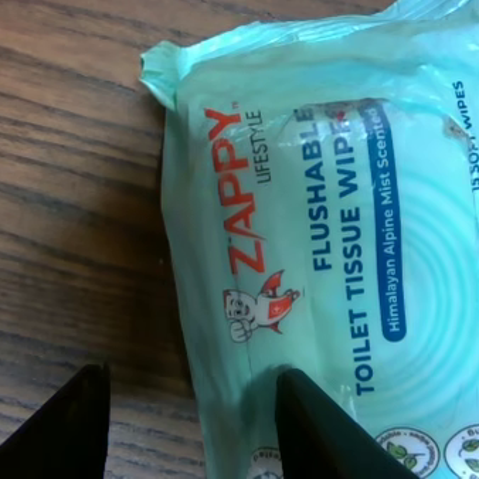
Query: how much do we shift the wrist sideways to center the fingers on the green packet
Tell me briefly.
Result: Best guess: 2.7 cm to the right.
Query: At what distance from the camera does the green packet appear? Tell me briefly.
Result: The camera is 8.8 cm from the green packet.
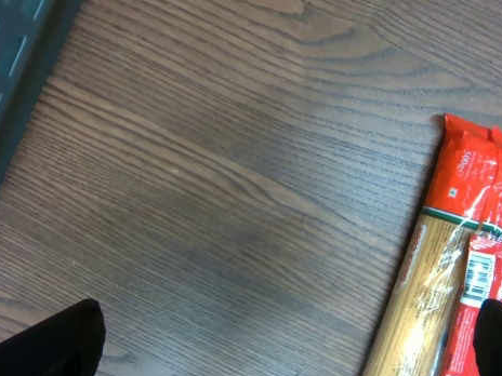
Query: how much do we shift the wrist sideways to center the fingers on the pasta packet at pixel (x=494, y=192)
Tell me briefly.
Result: Best guess: 13.0 cm to the right.
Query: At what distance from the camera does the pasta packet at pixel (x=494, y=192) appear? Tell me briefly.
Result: The camera is 21.5 cm from the pasta packet at pixel (x=494, y=192).
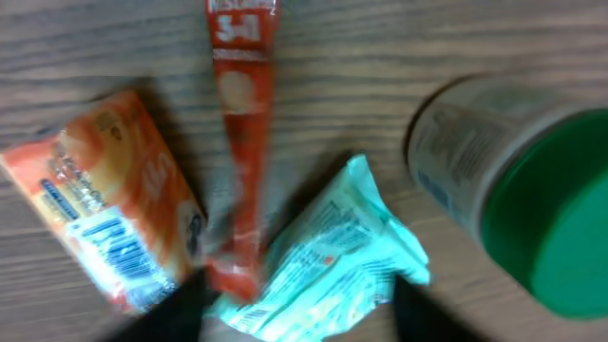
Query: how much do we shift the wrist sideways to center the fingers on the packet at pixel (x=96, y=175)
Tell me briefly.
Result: Best guess: 6.0 cm to the left.
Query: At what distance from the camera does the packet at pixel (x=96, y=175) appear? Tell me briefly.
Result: The camera is 9.0 cm from the packet at pixel (x=96, y=175).
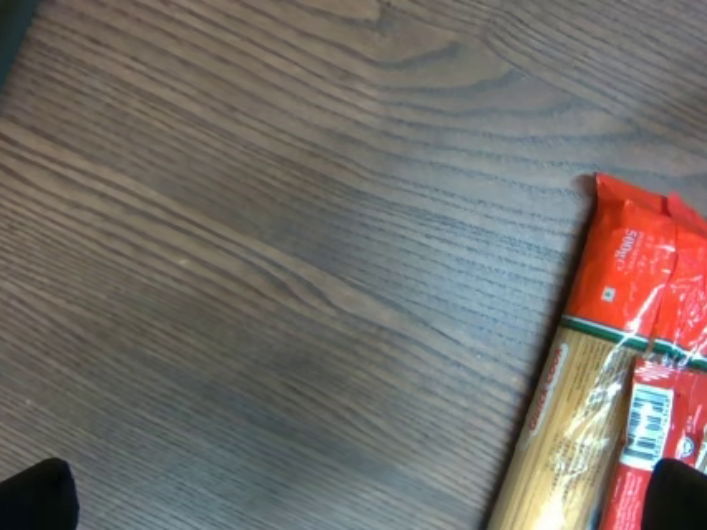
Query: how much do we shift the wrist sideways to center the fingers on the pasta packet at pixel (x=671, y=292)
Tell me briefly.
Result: Best guess: 12.9 cm to the right.
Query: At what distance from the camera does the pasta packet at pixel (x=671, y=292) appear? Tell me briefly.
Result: The camera is 21.6 cm from the pasta packet at pixel (x=671, y=292).
